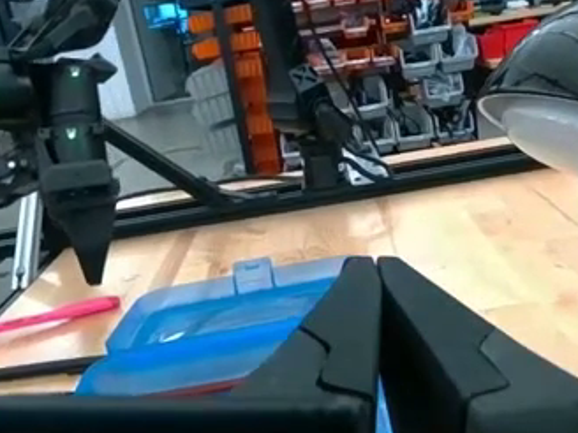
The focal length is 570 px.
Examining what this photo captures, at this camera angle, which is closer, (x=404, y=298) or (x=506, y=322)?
(x=404, y=298)

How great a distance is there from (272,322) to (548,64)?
10.81 inches

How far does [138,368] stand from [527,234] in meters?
0.385

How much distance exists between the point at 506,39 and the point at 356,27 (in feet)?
1.930

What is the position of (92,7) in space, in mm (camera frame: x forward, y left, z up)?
(526, 181, 193)

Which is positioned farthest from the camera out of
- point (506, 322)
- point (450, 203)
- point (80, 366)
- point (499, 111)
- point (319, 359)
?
point (450, 203)

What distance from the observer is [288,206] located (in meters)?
0.768

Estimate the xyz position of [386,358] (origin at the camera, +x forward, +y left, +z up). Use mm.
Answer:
(88, -15, -22)

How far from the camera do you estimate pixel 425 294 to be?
8.5 centimetres

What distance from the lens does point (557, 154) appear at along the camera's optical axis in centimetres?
28.4

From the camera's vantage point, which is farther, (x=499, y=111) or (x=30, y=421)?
(x=499, y=111)

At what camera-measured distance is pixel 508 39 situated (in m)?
2.156

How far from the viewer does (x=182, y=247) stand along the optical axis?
71.4cm

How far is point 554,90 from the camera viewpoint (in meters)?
0.250

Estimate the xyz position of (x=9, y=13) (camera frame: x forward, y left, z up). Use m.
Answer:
(0.688, 0.335, 0.245)

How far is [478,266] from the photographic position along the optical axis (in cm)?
52.7

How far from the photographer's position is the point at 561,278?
0.475m

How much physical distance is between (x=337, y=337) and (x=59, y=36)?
0.516 meters

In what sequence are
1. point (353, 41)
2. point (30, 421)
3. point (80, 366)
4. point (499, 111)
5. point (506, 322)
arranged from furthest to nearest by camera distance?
point (353, 41), point (80, 366), point (506, 322), point (499, 111), point (30, 421)

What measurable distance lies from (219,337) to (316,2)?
1.987 metres

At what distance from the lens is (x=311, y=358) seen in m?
0.067

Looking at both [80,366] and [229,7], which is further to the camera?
[229,7]

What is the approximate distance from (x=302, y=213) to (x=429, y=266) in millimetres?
239
